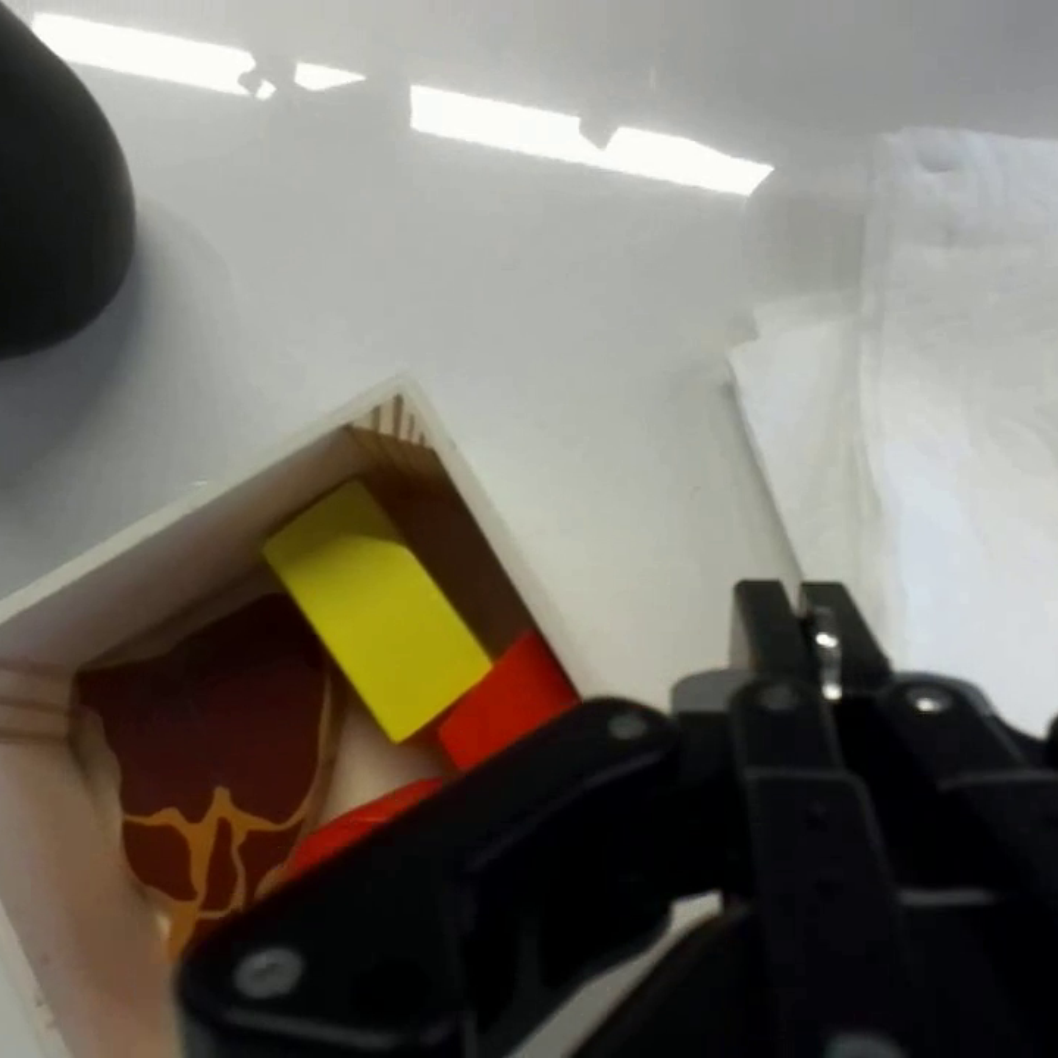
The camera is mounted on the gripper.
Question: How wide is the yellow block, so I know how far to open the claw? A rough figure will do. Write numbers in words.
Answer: One inch.

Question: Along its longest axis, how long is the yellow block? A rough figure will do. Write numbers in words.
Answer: Two inches.

